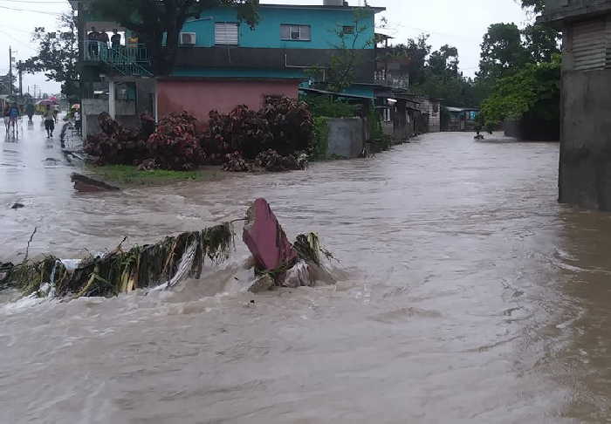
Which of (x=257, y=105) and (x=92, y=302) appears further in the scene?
(x=257, y=105)

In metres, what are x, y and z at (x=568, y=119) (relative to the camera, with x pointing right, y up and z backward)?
(4.04, 1.41, -10.88)

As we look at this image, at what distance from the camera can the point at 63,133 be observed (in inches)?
1443

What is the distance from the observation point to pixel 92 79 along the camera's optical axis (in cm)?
3397

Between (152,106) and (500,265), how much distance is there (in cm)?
1750

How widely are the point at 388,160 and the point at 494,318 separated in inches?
788

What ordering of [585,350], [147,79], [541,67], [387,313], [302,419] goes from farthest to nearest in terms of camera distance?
[541,67] → [147,79] → [387,313] → [585,350] → [302,419]

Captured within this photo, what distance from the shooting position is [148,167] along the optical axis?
61.7 feet

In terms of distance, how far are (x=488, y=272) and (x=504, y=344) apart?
228 centimetres

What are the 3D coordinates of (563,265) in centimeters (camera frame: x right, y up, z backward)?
(264, -55, -727)

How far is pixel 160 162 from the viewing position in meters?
19.0

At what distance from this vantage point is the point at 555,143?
37.0 metres

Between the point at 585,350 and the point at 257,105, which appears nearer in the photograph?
the point at 585,350

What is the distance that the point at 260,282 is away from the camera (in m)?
6.18

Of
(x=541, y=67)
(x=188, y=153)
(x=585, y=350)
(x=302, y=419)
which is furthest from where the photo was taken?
(x=541, y=67)

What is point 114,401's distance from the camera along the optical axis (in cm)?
387

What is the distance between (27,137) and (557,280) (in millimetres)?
31498

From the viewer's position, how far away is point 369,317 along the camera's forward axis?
5.44m

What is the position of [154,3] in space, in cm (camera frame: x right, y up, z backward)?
(-597, 820, -2794)

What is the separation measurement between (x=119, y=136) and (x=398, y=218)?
39.1 ft

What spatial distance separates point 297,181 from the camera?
16828 mm

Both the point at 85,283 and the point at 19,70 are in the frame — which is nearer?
the point at 85,283

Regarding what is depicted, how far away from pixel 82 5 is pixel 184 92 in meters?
14.5
